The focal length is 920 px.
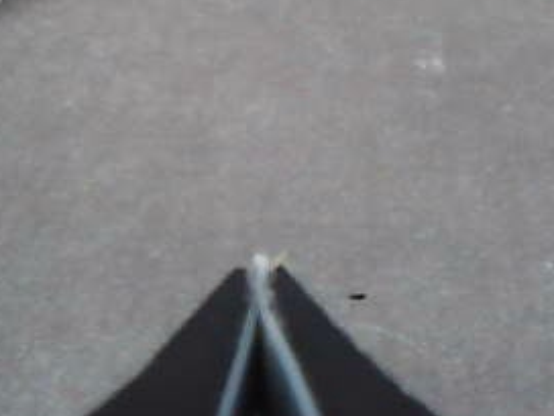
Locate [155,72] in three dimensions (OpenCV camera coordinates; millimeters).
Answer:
(-53, -59, 393)

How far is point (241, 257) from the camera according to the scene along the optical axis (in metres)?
0.31

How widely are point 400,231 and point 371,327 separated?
1.85 inches

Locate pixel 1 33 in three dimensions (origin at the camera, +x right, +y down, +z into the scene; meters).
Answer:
(-0.126, -0.079, 0.411)

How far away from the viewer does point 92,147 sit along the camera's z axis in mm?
349

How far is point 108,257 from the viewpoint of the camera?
0.30m

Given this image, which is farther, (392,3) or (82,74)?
(392,3)

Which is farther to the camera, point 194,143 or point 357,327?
point 194,143

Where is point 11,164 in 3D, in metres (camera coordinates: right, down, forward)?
(-0.098, -0.016, 0.338)

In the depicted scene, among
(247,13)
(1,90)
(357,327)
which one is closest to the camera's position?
(357,327)

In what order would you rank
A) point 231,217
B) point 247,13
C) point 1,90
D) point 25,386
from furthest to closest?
point 247,13, point 1,90, point 231,217, point 25,386

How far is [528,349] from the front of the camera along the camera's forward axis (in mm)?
284

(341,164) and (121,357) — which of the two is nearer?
(121,357)

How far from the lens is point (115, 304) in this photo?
288 millimetres

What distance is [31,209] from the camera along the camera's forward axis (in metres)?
0.32

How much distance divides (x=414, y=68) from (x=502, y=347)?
0.528ft

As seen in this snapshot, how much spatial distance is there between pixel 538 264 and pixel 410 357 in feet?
0.21

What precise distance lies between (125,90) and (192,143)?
47 millimetres

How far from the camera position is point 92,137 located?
35.3 centimetres

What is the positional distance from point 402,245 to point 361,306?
0.109ft

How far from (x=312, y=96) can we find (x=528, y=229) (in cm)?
10.7

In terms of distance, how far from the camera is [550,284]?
0.31 m

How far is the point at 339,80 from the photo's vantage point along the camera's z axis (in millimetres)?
394
